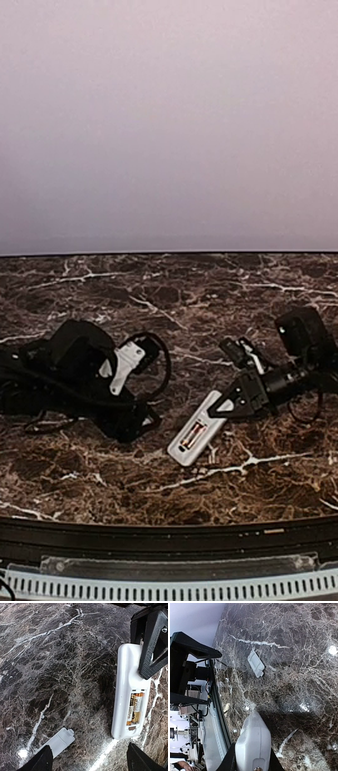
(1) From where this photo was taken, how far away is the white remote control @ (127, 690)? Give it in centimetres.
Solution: 13.5 cm
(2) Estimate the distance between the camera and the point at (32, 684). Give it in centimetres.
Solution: 17.5 cm
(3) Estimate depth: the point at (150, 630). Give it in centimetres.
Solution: 11.1 cm
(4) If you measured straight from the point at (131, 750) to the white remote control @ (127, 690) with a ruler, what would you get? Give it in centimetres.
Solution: 7.2 cm
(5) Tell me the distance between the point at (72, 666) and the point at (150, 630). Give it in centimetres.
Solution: 12.8 cm
